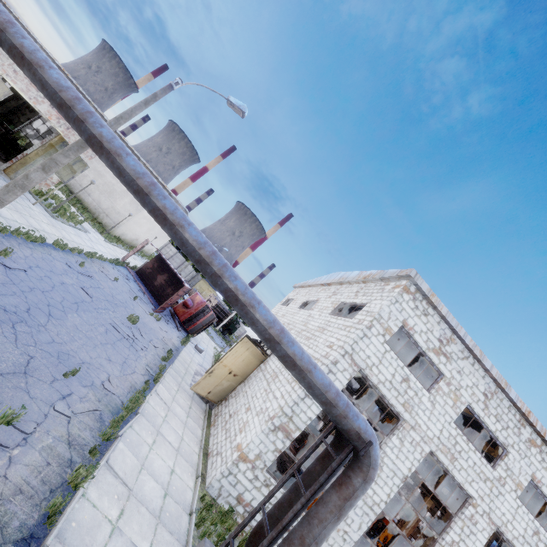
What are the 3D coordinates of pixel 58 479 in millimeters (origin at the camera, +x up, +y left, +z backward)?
(-4134, 4323, -5500)

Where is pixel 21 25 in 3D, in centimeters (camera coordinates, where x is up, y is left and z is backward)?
(2635, 2672, -2903)

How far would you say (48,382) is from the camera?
715 cm

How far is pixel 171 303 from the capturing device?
915 inches

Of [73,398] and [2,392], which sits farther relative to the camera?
[73,398]

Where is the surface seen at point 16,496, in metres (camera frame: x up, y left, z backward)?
(-3.74, 4.32, -4.60)

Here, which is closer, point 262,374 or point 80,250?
point 262,374

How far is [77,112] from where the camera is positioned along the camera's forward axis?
5.41m

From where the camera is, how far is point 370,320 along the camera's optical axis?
1105cm

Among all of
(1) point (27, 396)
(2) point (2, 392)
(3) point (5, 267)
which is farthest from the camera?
(3) point (5, 267)

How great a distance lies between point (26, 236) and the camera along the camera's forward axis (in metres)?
12.1

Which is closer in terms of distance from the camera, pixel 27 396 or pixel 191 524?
pixel 27 396

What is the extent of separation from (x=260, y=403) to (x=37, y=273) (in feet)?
34.4

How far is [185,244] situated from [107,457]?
5.70m

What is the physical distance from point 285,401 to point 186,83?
41.9 feet

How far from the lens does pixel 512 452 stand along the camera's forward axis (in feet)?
38.7

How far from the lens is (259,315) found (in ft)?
18.9

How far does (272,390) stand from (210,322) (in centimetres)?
1561

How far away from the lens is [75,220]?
70.9 feet

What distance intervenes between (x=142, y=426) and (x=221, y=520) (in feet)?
12.8

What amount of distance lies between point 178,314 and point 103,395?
1649 cm

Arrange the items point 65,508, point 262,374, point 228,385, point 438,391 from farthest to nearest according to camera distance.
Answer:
point 228,385 > point 262,374 > point 438,391 > point 65,508

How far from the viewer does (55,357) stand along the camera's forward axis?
319 inches
